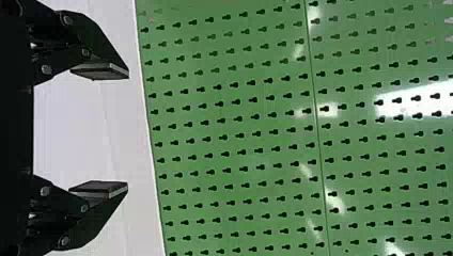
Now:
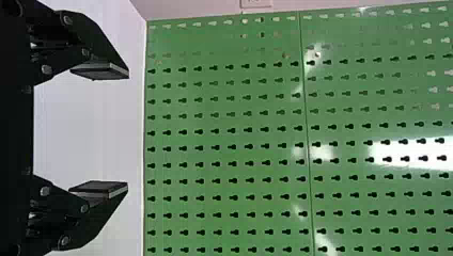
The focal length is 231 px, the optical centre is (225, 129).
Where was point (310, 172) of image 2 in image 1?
[319, 137]
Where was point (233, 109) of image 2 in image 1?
[236, 79]
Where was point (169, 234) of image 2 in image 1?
[183, 208]
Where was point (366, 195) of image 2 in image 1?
[377, 156]
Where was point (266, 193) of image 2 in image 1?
[276, 162]
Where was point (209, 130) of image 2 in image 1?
[214, 103]
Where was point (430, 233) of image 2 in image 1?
[440, 187]
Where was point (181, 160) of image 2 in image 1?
[187, 137]
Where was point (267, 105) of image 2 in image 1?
[271, 72]
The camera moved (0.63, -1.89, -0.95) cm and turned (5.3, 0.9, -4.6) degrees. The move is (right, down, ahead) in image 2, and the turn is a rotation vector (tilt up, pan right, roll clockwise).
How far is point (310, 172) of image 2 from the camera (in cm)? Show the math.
Same point in image 1: (319, 137)
Lens distortion: small
With the camera's turn undone = (319, 137) rotated by (-5.3, -0.9, 4.6) degrees = (314, 166)
Parallax in y = 166 - 172 = -6 px, too small to triangulate
Depth ≈ 66.9 cm
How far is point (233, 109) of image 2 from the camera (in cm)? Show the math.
Same point in image 1: (236, 79)
Lens distortion: small
With the camera's turn undone = (236, 79) rotated by (-5.3, -0.9, 4.6) degrees = (235, 102)
Parallax in y = 102 - 109 = -7 px, too small to triangulate
Depth ≈ 70.3 cm
